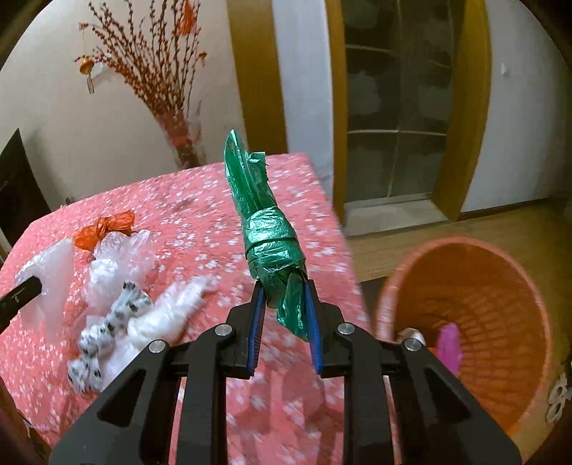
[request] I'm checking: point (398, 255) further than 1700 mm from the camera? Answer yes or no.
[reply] no
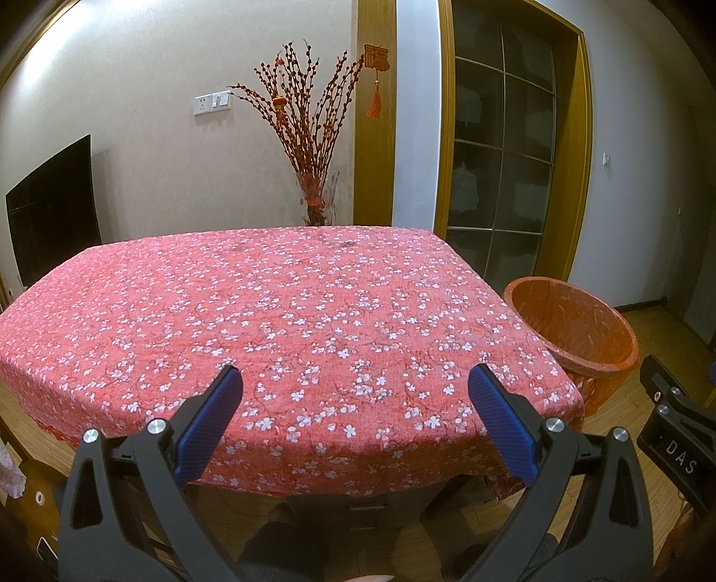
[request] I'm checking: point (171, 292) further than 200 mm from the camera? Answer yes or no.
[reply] yes
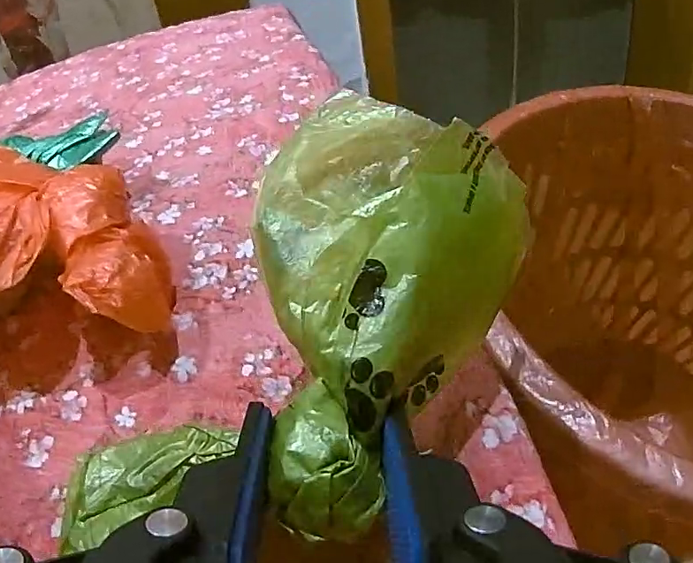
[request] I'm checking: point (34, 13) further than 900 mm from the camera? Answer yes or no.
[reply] no
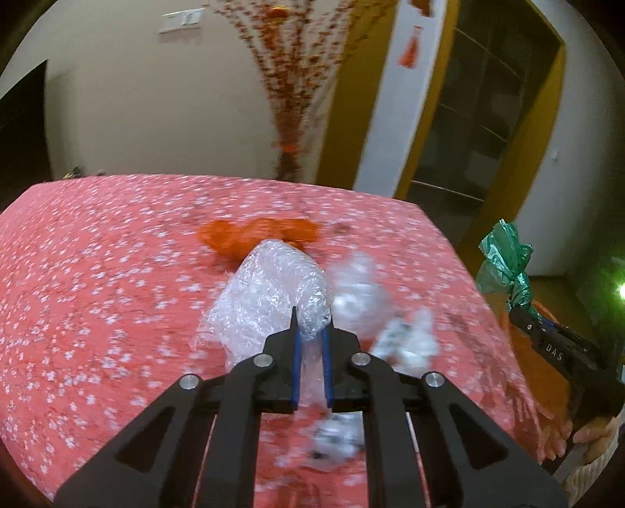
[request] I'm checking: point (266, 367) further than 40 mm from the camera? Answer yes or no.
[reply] yes
